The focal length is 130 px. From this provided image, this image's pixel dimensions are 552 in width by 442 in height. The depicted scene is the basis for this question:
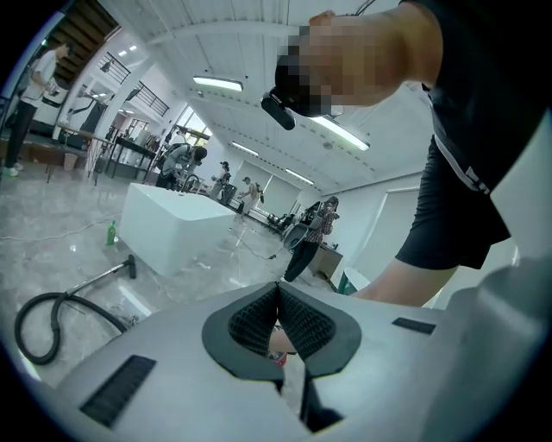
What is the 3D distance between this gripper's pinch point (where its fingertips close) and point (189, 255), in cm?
139.6

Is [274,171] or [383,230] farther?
[274,171]

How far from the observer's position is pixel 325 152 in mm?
3022

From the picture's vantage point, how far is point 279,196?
197.38 inches

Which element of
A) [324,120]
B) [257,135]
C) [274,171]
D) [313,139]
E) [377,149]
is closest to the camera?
[324,120]

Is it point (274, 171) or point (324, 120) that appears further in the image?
point (274, 171)

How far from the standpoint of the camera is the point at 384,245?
200.9 centimetres

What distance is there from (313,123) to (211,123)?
3825mm

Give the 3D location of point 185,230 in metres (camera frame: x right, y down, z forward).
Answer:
(-0.723, 0.087, 0.912)

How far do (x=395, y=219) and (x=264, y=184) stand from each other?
4307 millimetres

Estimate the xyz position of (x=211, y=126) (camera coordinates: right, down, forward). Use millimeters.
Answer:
(-2328, -3389, 3844)

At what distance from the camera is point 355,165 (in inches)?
102.53

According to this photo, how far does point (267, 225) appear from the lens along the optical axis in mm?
5370

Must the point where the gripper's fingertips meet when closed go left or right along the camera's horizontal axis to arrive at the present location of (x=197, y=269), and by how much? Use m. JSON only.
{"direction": "left", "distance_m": 0.841}

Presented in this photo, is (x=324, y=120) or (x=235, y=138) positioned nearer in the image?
(x=324, y=120)

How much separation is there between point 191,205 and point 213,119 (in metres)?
4.298

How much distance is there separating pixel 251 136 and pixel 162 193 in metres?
3.938

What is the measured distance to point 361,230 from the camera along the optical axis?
8.839 feet

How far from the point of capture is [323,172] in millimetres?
4148

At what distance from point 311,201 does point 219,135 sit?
4563 mm

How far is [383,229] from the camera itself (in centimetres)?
218.1

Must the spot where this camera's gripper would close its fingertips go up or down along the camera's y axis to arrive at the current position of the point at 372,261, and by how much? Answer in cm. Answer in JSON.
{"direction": "down", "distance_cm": 74.2}

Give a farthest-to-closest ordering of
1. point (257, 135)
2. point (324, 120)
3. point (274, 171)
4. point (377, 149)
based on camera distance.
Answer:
point (274, 171)
point (257, 135)
point (377, 149)
point (324, 120)

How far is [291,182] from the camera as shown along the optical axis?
4879 mm

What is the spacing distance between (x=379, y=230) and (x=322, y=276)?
1691 millimetres

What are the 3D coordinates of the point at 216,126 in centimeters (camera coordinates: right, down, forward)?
(-221.1, -345.0, 395.1)

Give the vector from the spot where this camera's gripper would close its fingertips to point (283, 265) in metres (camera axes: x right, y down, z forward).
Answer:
(0.142, 0.897, 2.525)
